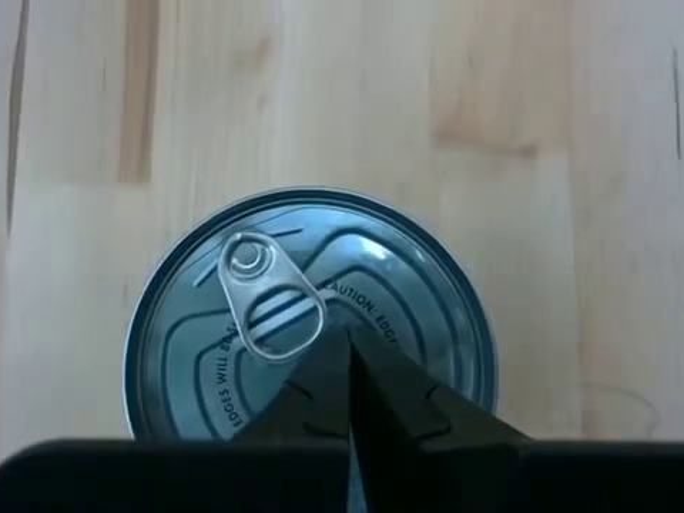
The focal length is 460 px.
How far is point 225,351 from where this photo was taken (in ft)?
0.42

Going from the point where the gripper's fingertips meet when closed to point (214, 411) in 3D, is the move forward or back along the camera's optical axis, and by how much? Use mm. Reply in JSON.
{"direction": "forward", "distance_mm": 18}

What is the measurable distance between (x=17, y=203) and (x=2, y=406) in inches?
2.43

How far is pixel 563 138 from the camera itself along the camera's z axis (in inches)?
5.83

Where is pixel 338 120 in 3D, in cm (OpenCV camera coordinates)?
(-0.1, -4.2, 14.4)

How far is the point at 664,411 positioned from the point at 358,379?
0.11 metres

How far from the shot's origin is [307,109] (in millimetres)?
144

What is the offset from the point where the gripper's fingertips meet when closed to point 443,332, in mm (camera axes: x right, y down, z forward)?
(27, 2, 24)

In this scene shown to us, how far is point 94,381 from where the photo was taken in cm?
13.1

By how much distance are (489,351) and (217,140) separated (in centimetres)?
10.3

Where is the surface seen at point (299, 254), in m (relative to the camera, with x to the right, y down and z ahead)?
(-0.012, -0.001, 0.132)

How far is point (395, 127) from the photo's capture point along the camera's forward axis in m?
0.14

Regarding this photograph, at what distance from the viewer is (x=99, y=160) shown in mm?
137

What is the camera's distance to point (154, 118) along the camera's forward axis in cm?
14.0

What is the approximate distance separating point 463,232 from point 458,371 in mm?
41

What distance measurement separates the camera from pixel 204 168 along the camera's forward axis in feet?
0.46

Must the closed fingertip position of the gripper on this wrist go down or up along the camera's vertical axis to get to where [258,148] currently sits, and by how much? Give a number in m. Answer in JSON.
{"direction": "up", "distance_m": 0.053}

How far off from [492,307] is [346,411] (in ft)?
0.29

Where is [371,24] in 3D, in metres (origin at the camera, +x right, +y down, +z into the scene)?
(0.009, -0.074, 0.148)

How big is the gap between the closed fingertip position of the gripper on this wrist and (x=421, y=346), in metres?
0.03

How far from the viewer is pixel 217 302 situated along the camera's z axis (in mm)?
131
